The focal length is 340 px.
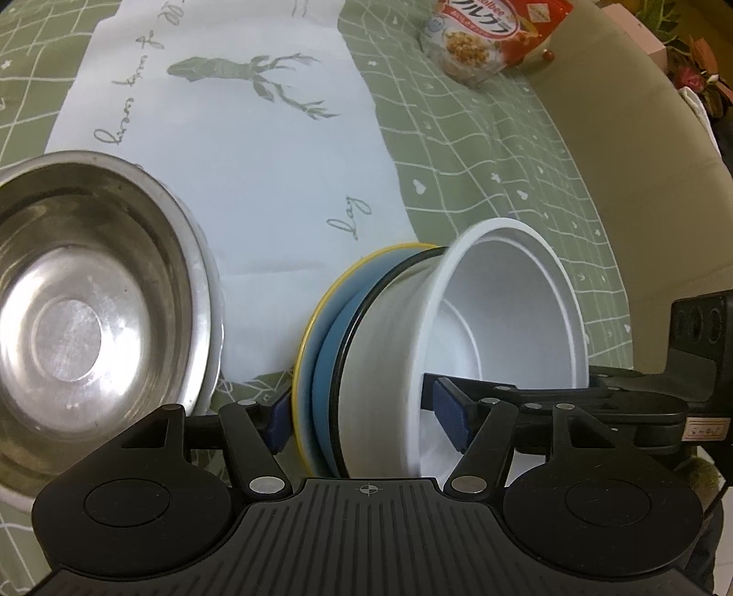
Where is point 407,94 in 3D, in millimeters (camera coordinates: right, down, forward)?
(48, -251, 358)

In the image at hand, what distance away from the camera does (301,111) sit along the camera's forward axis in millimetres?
266

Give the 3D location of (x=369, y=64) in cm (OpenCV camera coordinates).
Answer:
(0.2, -28.9, 34.5)

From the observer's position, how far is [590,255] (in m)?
0.489

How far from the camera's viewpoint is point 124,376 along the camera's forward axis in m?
0.145

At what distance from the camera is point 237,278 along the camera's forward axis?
197 millimetres

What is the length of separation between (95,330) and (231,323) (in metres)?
0.082

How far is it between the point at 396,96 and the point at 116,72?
299 millimetres

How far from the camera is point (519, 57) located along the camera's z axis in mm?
413

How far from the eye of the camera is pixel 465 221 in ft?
1.060

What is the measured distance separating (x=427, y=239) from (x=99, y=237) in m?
0.248

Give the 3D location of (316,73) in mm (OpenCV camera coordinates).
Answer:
(-52, -236, 294)

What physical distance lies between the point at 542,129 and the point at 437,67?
29.5cm

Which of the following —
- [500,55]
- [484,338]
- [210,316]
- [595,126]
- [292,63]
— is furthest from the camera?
[595,126]

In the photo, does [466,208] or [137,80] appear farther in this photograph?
[466,208]

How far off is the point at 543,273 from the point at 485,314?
4.1 cm

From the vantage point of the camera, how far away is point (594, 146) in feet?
1.781

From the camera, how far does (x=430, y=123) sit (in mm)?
359

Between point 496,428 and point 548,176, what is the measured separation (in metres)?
0.569

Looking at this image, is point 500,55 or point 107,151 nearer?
point 107,151

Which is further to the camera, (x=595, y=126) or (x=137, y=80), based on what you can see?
(x=595, y=126)

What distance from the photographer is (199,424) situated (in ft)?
0.280

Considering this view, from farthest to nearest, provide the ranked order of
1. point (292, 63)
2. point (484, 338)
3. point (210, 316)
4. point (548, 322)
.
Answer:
point (292, 63), point (484, 338), point (548, 322), point (210, 316)
